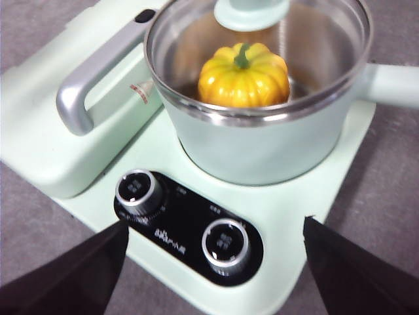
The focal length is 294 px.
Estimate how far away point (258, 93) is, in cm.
23.2
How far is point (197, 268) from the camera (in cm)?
21.2
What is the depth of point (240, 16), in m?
0.189
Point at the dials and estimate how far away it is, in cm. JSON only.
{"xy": [215, 226], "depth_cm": 20.8}
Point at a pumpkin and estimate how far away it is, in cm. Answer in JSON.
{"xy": [244, 75], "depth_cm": 23.7}
